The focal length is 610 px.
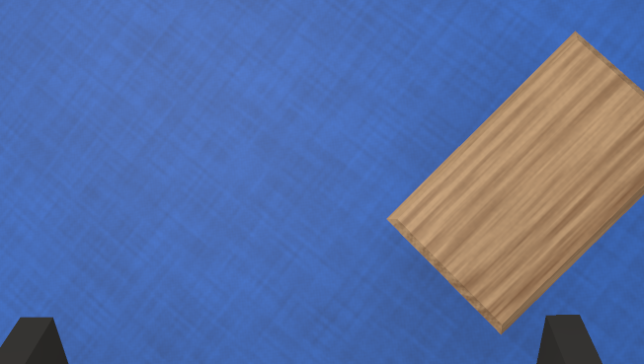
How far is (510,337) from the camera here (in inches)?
4.72

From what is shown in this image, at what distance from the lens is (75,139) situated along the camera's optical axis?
137 millimetres

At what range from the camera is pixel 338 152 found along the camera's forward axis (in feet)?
0.419

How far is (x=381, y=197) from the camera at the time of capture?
0.126 metres

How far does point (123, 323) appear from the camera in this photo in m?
0.133

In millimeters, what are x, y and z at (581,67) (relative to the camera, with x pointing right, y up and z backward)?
(46, 20, -105)

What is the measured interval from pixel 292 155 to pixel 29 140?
6.1 cm

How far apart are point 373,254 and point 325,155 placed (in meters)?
0.023

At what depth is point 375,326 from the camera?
0.124 metres

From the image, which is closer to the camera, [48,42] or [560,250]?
[560,250]

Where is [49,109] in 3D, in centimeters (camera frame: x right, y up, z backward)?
(-6.2, 1.6, -13.9)

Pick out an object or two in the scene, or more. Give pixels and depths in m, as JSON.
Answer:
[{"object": "block", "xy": [540, 181], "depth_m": 0.105}]

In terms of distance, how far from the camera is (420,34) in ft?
0.414

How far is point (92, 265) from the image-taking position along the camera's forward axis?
13.5 cm
